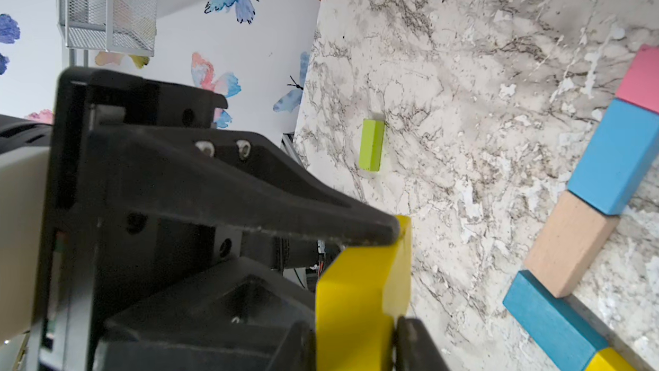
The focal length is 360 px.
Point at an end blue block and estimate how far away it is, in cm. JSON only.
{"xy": [571, 342], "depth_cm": 21.8}
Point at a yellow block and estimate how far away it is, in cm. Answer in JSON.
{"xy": [362, 293], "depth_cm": 8.1}
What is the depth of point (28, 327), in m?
0.089
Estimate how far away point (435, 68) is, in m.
0.368
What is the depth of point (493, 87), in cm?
30.0
